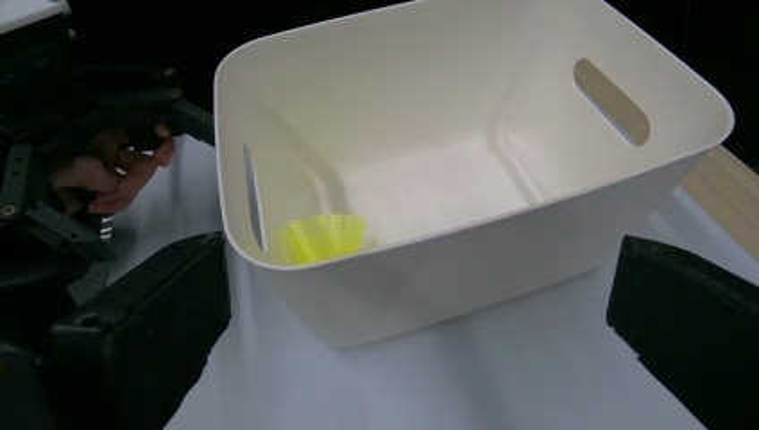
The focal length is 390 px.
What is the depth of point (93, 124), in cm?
23.9
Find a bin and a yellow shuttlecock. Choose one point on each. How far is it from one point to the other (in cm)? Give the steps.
Bin: pixel (496, 124), depth ~ 37.9 cm
Yellow shuttlecock: pixel (319, 237), depth ~ 28.0 cm
Gap across the image ~ 19.0 cm
Depth gap = 37.9 - 28.0 = 9.9 cm
Distance = sqrt(gap across the image**2 + depth gap**2) = sqrt(19.0**2 + 9.9**2) = 21.4 cm
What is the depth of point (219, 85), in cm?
23.8
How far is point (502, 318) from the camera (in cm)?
28.9
